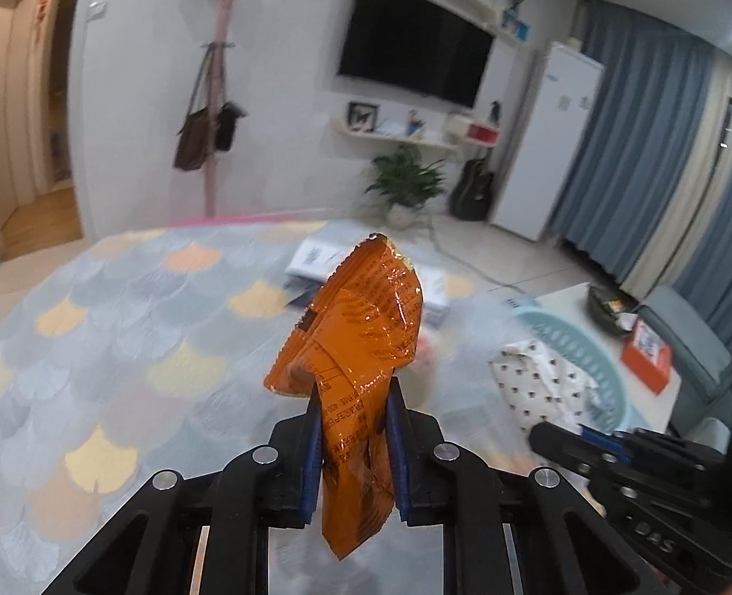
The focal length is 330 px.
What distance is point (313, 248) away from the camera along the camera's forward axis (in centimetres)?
28.1

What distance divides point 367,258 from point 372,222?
200.2 cm

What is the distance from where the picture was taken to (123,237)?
11.49 inches

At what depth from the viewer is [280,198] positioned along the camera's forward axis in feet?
5.783

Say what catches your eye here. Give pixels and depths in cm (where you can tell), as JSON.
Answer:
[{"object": "sofa", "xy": [691, 341]}, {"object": "orange snack wrapper", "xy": [358, 325], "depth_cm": 11.8}]

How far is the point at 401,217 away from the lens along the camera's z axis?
6.610ft

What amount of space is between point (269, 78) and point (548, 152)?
2.006 m

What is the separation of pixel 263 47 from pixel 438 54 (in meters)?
1.022

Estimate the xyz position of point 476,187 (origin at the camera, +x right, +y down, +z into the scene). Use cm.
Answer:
(87.9, -87.1, 242.0)

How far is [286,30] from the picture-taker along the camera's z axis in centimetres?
116.0

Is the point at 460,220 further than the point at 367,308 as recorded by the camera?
Yes

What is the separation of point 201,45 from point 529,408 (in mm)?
1664

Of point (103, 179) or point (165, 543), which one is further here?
point (103, 179)

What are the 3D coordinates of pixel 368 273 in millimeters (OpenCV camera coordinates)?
(1, -10, 133)

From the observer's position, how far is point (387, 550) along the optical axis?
144 millimetres

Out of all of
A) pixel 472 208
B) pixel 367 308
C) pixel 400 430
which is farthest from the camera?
pixel 472 208

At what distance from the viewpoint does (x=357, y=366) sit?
0.347 feet

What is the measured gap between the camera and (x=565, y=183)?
2.187 metres
